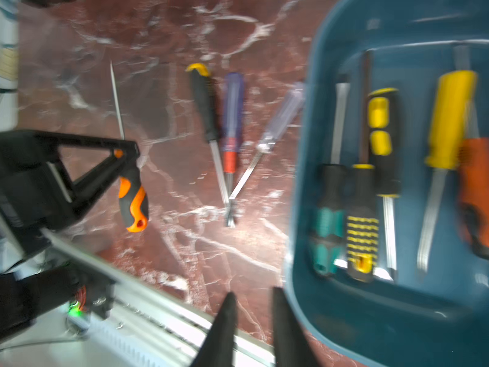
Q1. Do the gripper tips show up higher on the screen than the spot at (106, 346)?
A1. Yes.

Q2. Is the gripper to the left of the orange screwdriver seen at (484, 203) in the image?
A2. Yes.

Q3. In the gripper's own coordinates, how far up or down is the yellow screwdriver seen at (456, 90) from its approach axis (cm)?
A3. 7.5 centimeters up.

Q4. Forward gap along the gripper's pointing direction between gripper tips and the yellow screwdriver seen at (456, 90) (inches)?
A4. 4.1 inches.

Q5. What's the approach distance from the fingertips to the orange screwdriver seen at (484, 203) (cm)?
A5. 6.4 centimeters.

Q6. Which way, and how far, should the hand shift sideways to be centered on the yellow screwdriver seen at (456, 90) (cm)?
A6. 15.1 centimeters right.

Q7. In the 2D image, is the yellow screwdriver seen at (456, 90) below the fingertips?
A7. No.

